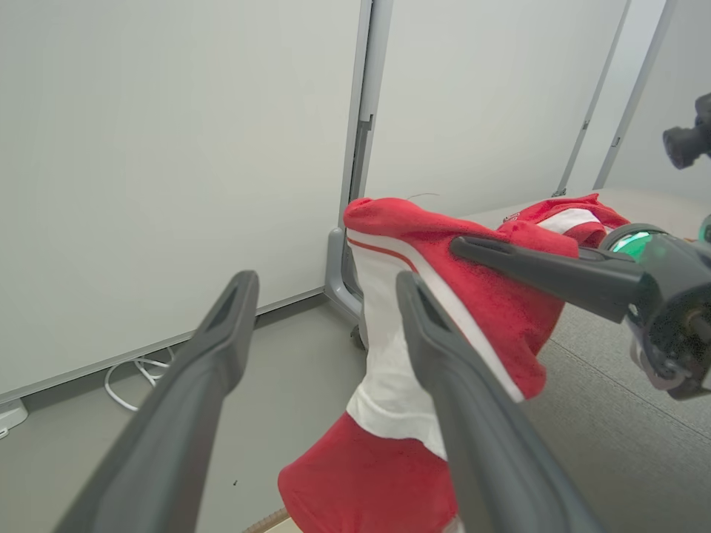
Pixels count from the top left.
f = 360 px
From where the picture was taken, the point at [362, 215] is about 21.9 cm away.
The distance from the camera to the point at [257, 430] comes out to 65.3 cm.
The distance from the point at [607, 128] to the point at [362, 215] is 148.3 cm.
